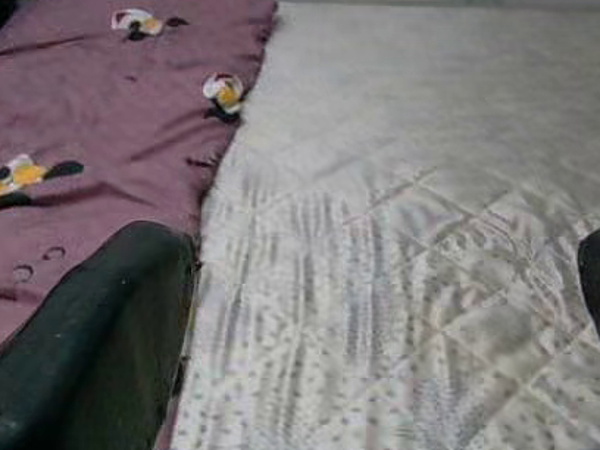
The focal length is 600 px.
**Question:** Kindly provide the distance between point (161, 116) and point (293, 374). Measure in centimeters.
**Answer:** Close to 46.7 cm.

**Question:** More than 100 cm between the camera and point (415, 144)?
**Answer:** No.

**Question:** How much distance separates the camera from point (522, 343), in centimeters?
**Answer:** Roughly 56.4 cm.

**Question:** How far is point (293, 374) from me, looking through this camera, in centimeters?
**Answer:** Close to 54.6 cm.

